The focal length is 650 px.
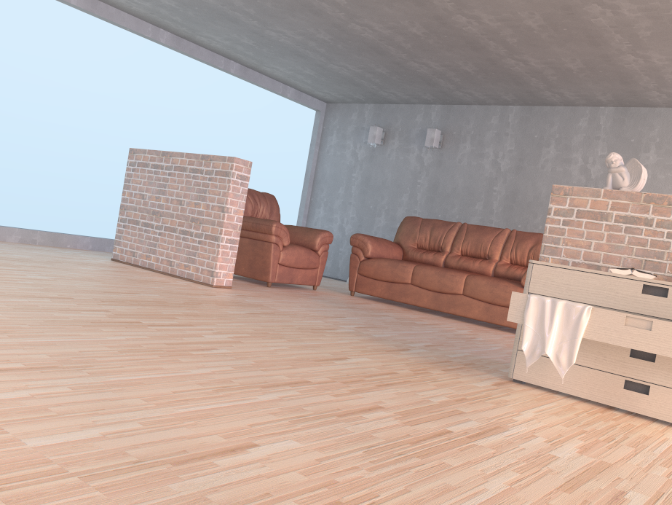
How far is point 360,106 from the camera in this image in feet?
29.6

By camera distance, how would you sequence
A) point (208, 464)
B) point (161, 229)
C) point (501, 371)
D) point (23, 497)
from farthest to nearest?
point (161, 229)
point (501, 371)
point (208, 464)
point (23, 497)

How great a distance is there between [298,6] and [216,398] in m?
4.43

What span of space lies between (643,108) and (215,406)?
21.0 feet

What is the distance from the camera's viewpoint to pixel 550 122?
291 inches

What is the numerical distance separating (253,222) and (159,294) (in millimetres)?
1968

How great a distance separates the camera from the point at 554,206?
3.59 metres

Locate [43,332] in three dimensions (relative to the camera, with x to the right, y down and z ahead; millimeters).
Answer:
(-1125, 308, 2479)

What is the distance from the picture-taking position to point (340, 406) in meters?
2.15

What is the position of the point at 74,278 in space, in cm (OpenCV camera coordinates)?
(-171, 17, 424)

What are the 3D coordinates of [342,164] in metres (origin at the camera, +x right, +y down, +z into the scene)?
(0.09, -1.24, 9.11)

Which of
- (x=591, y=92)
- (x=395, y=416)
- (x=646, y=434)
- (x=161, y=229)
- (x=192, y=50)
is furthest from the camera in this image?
(x=192, y=50)

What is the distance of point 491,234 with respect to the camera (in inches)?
262

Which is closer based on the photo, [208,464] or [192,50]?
[208,464]

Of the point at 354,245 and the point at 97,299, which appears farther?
the point at 354,245

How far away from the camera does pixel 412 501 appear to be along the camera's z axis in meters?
1.43

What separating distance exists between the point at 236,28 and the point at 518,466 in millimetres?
5711

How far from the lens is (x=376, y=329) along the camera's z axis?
4.35m

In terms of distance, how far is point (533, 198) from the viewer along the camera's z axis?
742 centimetres

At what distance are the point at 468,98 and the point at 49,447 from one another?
7036mm

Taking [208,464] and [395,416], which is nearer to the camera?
[208,464]

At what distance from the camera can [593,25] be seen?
489 centimetres

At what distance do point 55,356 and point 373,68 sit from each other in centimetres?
566
